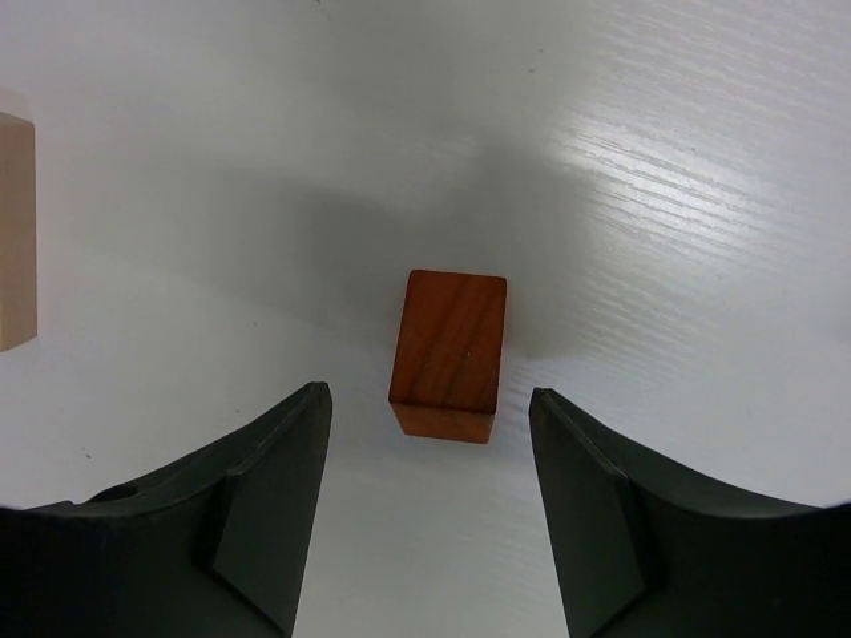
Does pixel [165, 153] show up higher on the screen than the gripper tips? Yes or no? yes
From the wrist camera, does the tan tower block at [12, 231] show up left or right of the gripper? left
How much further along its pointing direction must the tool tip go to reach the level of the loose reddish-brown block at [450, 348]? approximately 0.9cm
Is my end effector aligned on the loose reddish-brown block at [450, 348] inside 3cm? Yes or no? yes
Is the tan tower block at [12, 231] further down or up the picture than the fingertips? up
